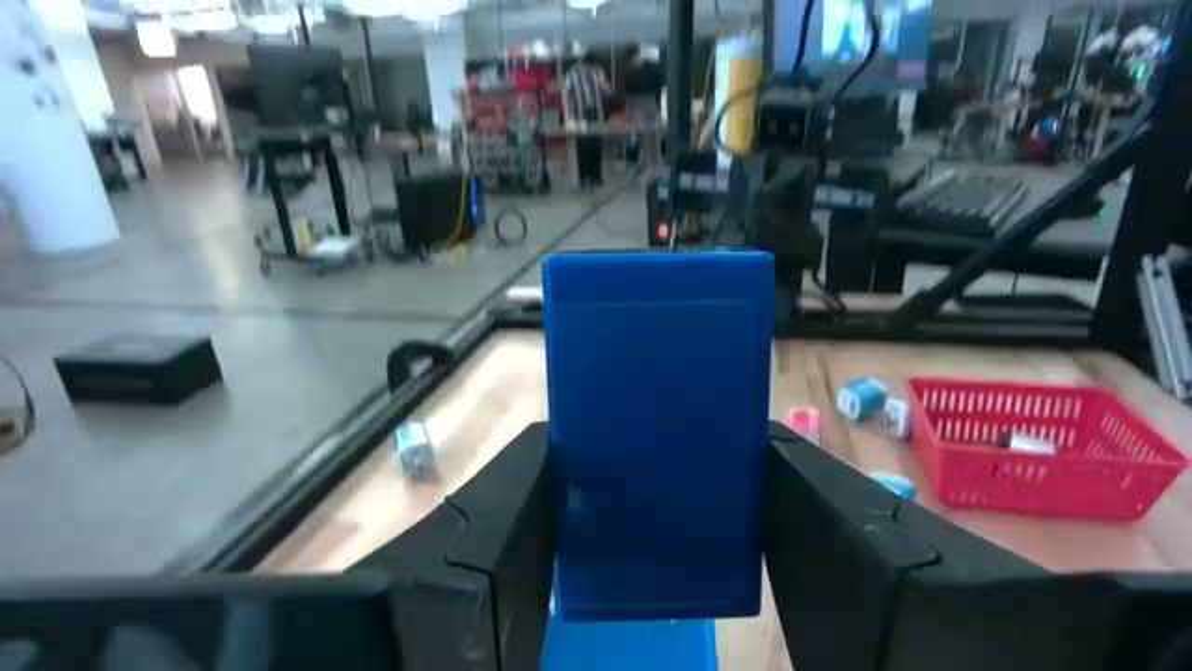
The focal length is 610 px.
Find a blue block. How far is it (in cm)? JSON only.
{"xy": [656, 429], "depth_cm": 9.2}
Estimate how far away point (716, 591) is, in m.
0.10
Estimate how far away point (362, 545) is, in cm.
43.1
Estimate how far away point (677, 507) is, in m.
0.09
